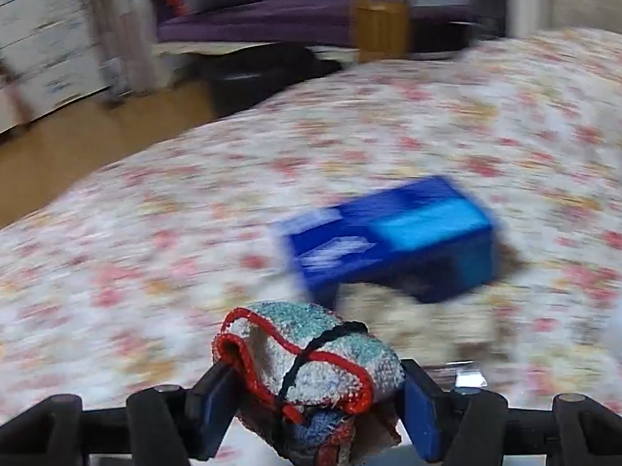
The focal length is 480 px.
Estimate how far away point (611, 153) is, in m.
0.459
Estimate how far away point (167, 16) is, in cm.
196.1
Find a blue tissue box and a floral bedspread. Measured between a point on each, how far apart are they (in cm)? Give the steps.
Blue tissue box: pixel (418, 238), depth: about 32.1 cm
Floral bedspread: pixel (617, 158), depth: about 45.5 cm
Offset across the image: about 28.4 cm
Depth offset = 45.5 - 32.1 = 13.4 cm
Distance = sqrt(offset across the image^2 + depth offset^2) = sqrt(28.4^2 + 13.4^2) = 31.4 cm
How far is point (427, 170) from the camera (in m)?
0.510
